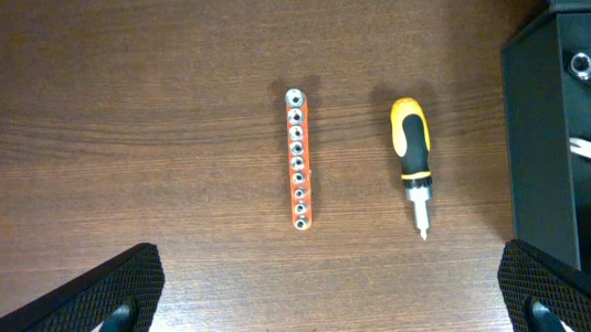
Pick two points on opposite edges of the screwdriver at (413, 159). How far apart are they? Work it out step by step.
Physical size ≈ 12.2 cm
Opposite edges: (405, 97), (425, 238)
Size in pixels = sqrt((425 - 405)^2 + (238 - 97)^2) = 142 px
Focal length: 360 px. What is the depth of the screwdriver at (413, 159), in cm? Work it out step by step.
Depth = focal length * physical size / size in pixels = 360 * 12.2 / 142 = 30.9 cm
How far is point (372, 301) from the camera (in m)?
0.31
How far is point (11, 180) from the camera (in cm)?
33.3
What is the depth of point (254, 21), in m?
0.34
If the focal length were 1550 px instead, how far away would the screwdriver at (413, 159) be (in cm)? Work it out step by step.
Depth = focal length * physical size / size in pixels = 1550 * 12.2 / 142 = 133.2 cm
